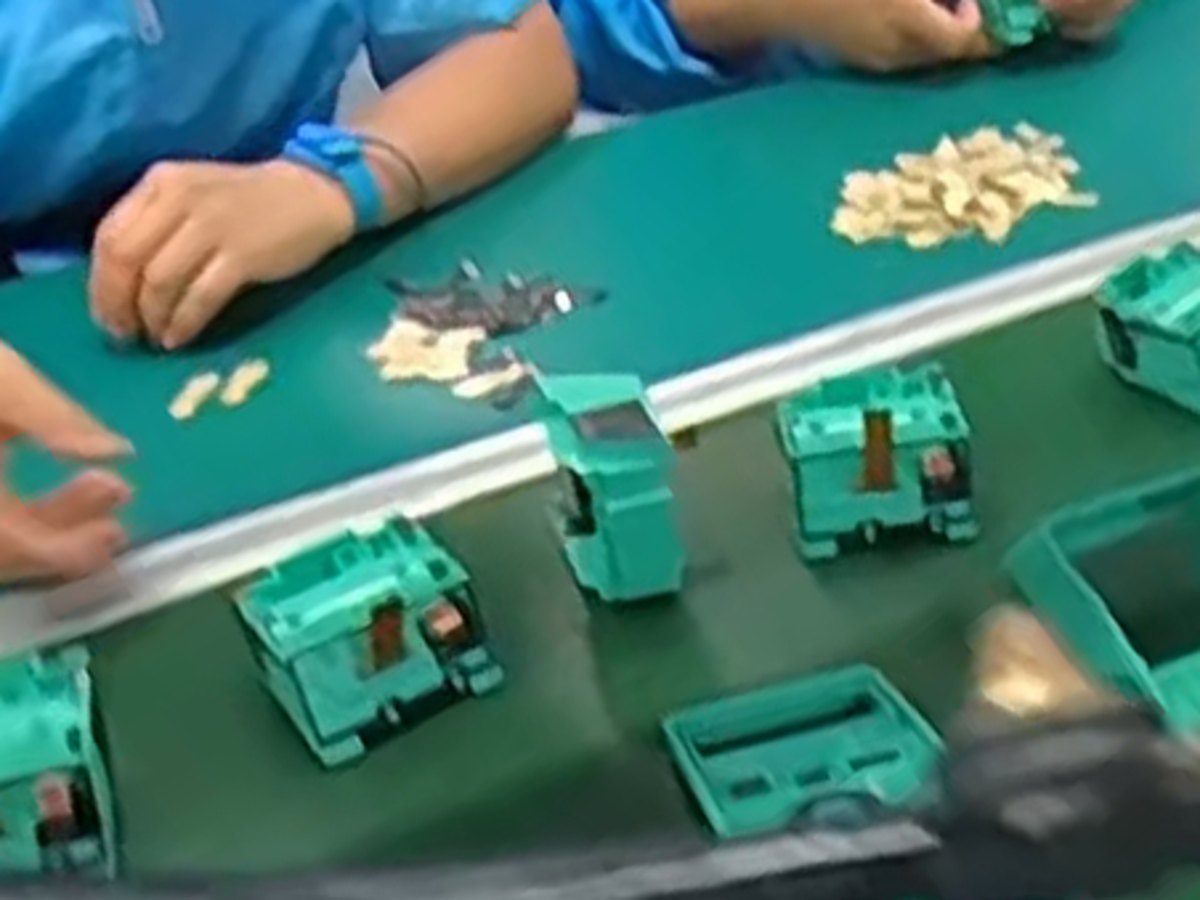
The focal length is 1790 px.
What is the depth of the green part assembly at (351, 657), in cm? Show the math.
Opposite edges: (264, 685), (470, 581)
Physical size: about 8.7 cm
Size in pixels = sqrt((470 - 264)^2 + (685 - 581)^2) = 231 px
Depth = focal length * physical size / size in pixels = 1790 * 8.7 / 231 = 67.4 cm
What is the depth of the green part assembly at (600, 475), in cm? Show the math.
Opposite edges: (594, 374), (635, 602)
Physical size: about 9.2 cm
Size in pixels = sqrt((635 - 594)^2 + (602 - 374)^2) = 232 px
Depth = focal length * physical size / size in pixels = 1790 * 9.2 / 232 = 71.0 cm
